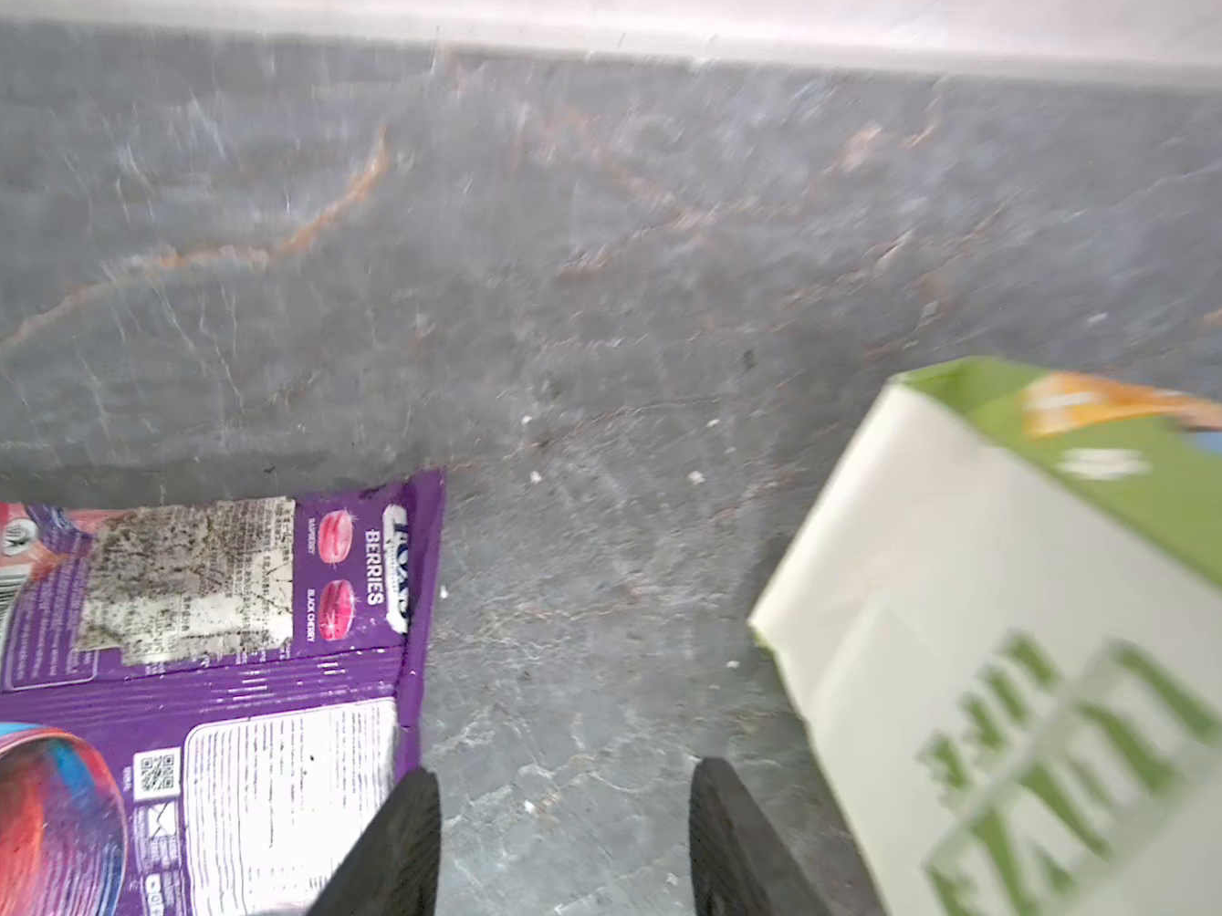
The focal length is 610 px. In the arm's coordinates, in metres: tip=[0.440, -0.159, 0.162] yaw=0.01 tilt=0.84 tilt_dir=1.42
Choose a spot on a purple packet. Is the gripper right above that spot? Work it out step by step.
Purple packet: at (168, 725)
Where the gripper would land: (492, 750)
Error right in the picture ≈ -0.098 m
Error up in the picture ≈ 0.010 m
Picture right, in the arm's axes = (cos(yaw), sin(yaw)) = (cos(0.01), sin(0.01)) = (1.000, 0.010)
Picture up, in the arm's axes = (-sin(yaw), cos(yaw)) = (-0.010, 1.000)
Move = error right · picture right + error up · picture up = -0.098 · (1.000, 0.010) + 0.010 · (-0.010, 1.000) = (-0.098, 0.009) m
Target = tip + move = (0.440, -0.159) + (-0.098, 0.009) = (0.342, -0.150) m
Distance to move = √((-0.098)² + 0.009²) = 0.098 m
Lined up (within 0.02 m)? 0.098 ≥ 0.02, so no
